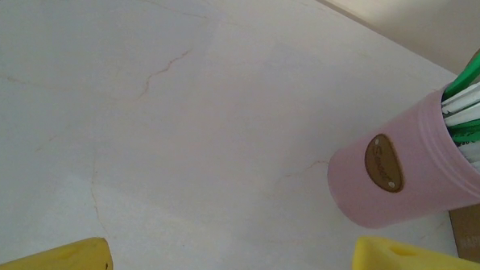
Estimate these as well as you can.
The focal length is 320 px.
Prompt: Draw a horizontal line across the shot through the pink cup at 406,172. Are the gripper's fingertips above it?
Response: no

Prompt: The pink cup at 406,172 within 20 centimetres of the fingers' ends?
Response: no

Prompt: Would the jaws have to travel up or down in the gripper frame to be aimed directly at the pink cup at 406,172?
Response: down

